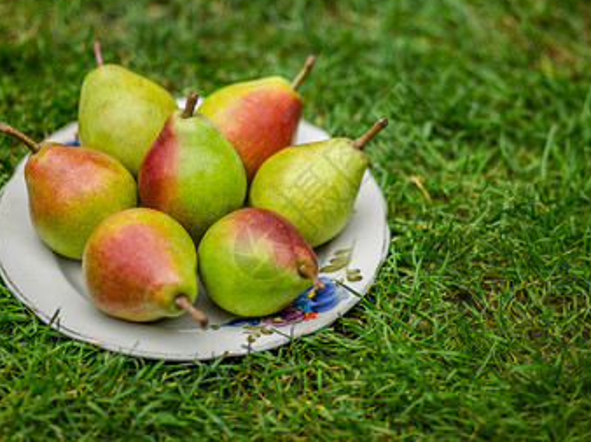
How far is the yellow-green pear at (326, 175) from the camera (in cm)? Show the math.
Edge pixels: (375, 122), (327, 242)
Real span ≈ 7.9 cm
Span in the image = sqrt((375 - 327)^2 + (242 - 122)^2) = 129 px
Focal length ≈ 1350 px
Distance = focal length * real span / span in the image = 1350 * 7.9 / 129 = 82.7 cm
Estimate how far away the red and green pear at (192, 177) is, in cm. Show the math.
Edge pixels: (168, 116), (242, 207)
Real span ≈ 6.9 cm
Span in the image = sqrt((242 - 168)^2 + (207 - 116)^2) = 117 px
Distance = focal length * real span / span in the image = 1350 * 6.9 / 117 = 79.6 cm
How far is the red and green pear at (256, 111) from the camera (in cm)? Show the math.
Edge pixels: (216, 127), (315, 55)
Real span ≈ 7.7 cm
Span in the image = sqrt((315 - 216)^2 + (127 - 55)^2) = 122 px
Distance = focal length * real span / span in the image = 1350 * 7.7 / 122 = 85.2 cm
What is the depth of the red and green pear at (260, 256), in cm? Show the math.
Edge pixels: (198, 263), (318, 264)
Real span ≈ 6.9 cm
Span in the image = sqrt((318 - 198)^2 + (264 - 263)^2) = 120 px
Distance = focal length * real span / span in the image = 1350 * 6.9 / 120 = 77.6 cm
